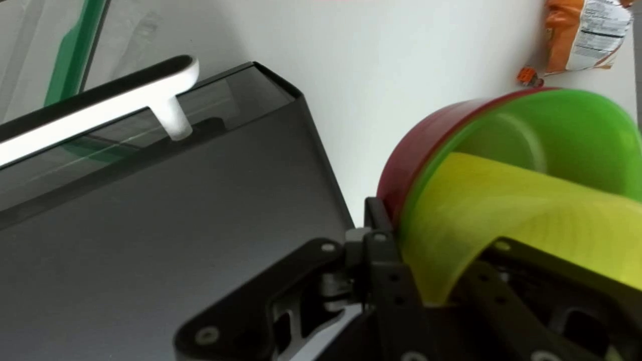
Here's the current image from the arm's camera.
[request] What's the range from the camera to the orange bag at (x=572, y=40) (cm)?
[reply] 42.6 cm, roughly.
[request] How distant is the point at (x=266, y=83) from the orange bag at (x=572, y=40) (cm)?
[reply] roughly 38.3 cm
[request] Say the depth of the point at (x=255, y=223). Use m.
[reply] The depth is 0.206 m.
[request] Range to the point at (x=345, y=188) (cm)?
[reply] The camera is 44.8 cm from the point at (x=345, y=188).
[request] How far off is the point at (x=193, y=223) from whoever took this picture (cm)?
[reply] About 19.6 cm from the camera.
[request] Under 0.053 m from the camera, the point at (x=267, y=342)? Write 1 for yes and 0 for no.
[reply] 0
